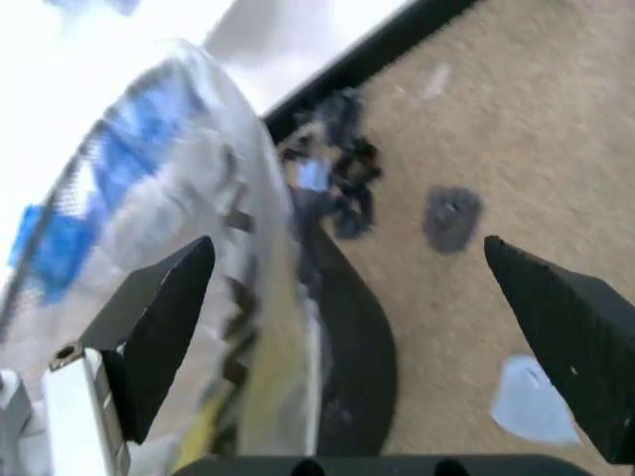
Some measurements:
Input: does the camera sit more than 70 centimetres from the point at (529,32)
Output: No
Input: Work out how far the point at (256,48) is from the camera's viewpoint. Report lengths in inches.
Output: 15.3
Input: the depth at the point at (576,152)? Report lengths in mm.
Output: 305
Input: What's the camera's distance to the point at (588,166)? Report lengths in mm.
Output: 297
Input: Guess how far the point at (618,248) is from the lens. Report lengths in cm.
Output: 26.9
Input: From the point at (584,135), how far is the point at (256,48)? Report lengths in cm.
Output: 35.5
